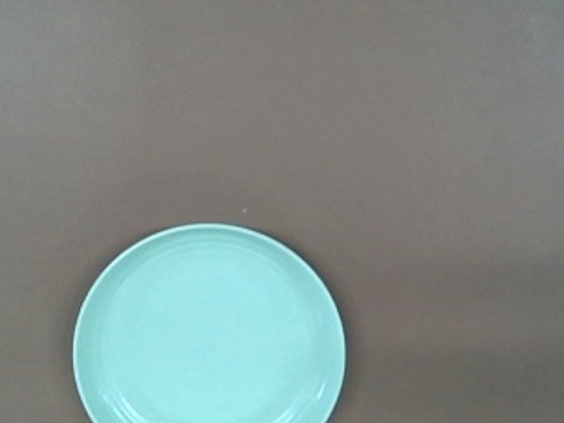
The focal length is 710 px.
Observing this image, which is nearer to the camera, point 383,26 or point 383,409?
point 383,26

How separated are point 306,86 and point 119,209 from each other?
6.47 inches

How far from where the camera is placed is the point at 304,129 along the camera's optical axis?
0.522 metres

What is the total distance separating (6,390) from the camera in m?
0.537

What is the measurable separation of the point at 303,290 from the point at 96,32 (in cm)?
24.0

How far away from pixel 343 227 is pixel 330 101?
0.308 ft

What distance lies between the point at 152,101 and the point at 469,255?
262 mm

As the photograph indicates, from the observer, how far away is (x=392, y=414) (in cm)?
55.1

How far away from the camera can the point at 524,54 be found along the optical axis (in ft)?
1.714

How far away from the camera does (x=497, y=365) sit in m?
0.550

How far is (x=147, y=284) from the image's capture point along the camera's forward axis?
0.525 m

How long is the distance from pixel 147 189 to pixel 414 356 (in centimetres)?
23.9

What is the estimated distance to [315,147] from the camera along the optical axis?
20.62 inches

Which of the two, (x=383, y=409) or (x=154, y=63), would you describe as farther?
(x=383, y=409)

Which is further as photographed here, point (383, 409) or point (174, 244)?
point (383, 409)

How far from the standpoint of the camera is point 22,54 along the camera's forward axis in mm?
506

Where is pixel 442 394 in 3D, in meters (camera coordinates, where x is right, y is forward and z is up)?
(0.124, 0.550, -0.142)

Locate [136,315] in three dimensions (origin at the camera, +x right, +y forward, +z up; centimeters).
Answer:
(-10.9, 52.8, -7.8)

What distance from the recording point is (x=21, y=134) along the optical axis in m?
0.513

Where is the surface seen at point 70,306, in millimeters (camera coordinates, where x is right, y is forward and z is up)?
(-160, 531, -72)

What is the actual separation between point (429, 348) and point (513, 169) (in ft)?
0.491
